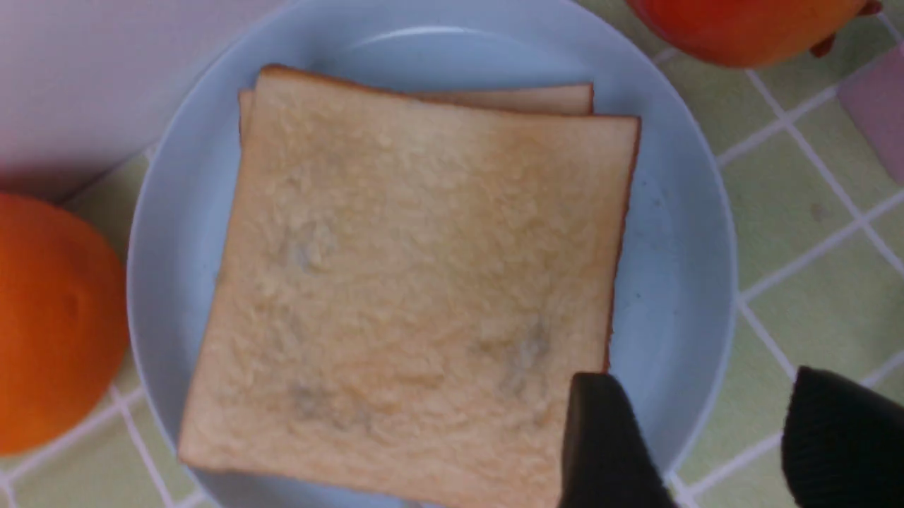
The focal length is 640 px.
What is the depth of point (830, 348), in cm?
20.1
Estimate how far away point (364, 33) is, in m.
0.225
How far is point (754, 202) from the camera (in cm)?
21.2
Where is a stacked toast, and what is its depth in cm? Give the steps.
Position in the image: (417, 282)
Edge pixels: (224, 250), (611, 310)
Span in pixels = √((611 - 224)² + (310 - 250)²) = 392 px
True span ≈ 11.5 cm
Depth = focal length · true span / span in pixels = 640 · 11.5 / 392 = 18.8 cm
